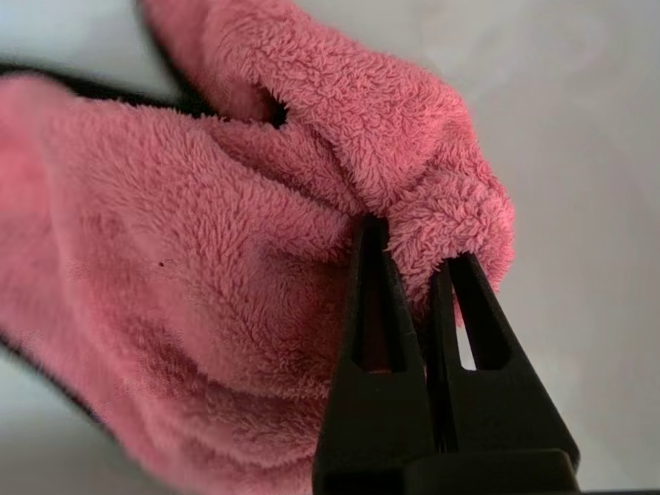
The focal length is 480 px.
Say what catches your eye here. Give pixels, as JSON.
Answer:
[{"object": "towel", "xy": [195, 256]}]

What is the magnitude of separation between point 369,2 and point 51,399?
6.73 inches

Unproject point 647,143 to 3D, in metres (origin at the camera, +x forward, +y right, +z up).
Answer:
(0.176, 0.126, 0.041)

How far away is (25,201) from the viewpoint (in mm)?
140

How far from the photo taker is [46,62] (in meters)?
0.14

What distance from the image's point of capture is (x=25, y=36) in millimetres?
140

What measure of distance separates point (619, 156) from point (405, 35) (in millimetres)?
97

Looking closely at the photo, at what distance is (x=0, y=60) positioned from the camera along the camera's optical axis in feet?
0.46

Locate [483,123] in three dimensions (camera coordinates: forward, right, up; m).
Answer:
(0.160, 0.053, 0.043)

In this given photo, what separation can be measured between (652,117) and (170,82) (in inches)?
6.93

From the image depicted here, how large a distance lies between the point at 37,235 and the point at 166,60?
6.4 centimetres

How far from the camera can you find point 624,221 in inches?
7.47

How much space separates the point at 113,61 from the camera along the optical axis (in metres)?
0.15

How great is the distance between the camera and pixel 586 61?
0.16 m

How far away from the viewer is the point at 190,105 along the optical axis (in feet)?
0.50
